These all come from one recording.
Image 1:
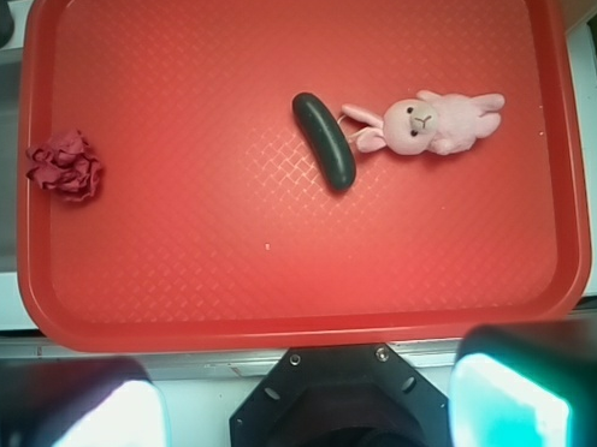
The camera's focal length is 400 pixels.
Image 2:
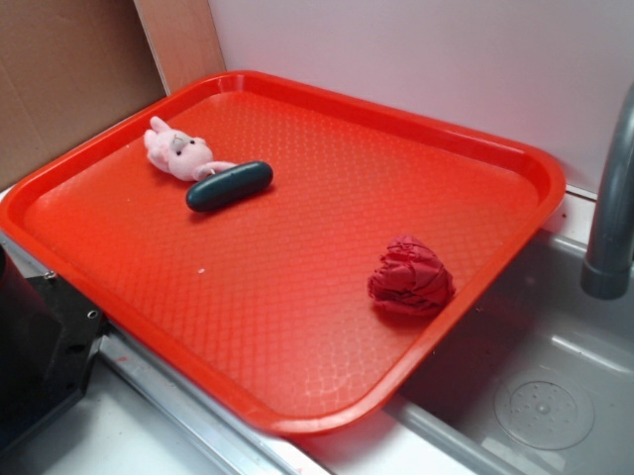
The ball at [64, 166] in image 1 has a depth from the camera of 283 mm.
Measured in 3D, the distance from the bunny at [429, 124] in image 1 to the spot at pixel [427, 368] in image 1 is 173 mm.
